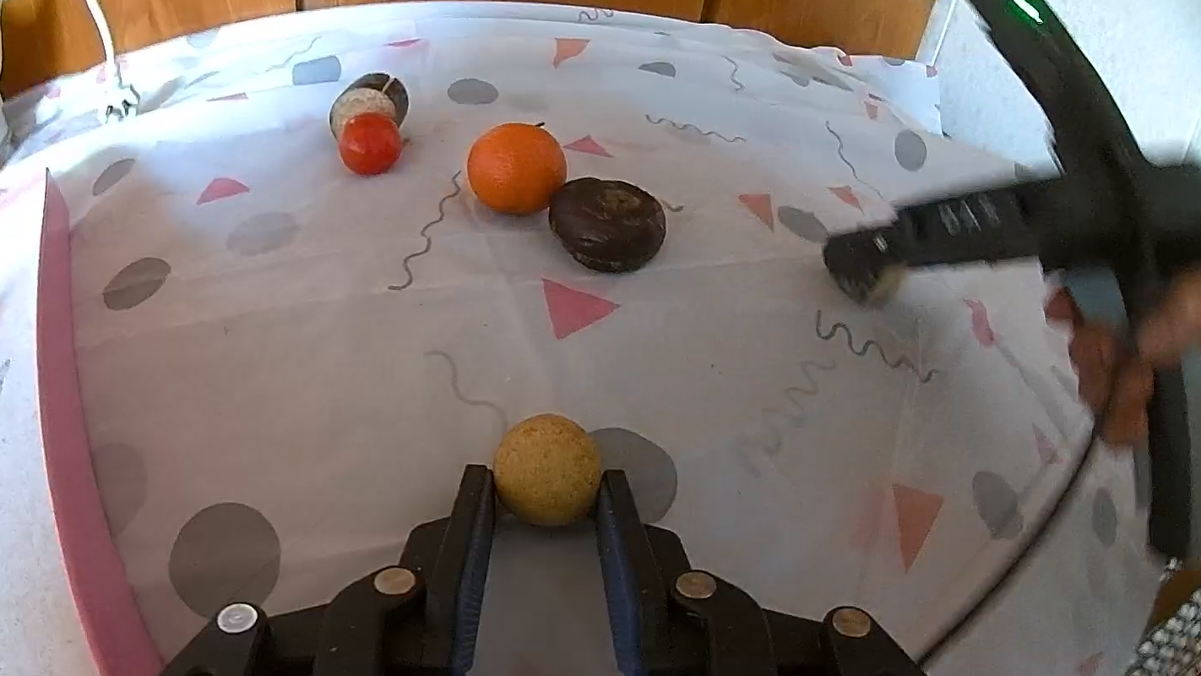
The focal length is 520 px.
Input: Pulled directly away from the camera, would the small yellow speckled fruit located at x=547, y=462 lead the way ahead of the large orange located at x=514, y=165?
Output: no
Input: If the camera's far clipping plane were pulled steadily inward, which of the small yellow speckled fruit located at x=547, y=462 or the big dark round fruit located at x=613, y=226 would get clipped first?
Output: the big dark round fruit
